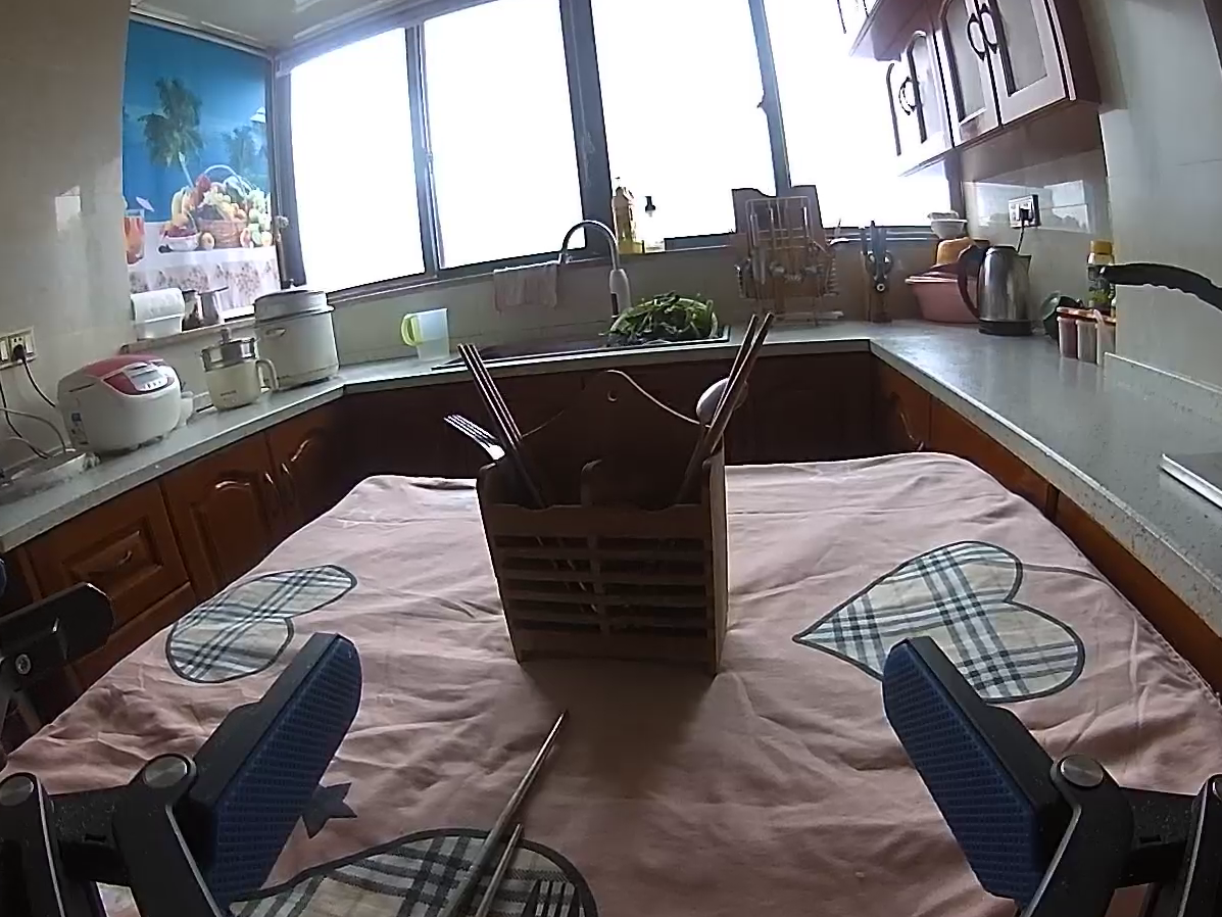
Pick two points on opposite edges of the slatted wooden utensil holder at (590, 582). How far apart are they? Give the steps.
Actual size ≈ 19.1 cm
Edges: (600, 374), (604, 658)
Size in the image = √((604 − 600)² + (658 − 374)²) = 284 px
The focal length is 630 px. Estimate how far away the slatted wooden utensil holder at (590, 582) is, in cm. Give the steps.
Distance from the camera = focal length × actual size ÷ size in the image = 630 × 19.1 ÷ 284 = 42.4 cm
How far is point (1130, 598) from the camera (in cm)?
37.2
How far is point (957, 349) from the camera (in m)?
1.17
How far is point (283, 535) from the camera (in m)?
1.42
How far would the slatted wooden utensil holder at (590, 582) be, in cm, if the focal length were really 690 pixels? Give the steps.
Distance from the camera = focal length × actual size ÷ size in the image = 690 × 19.1 ÷ 284 = 46.4 cm
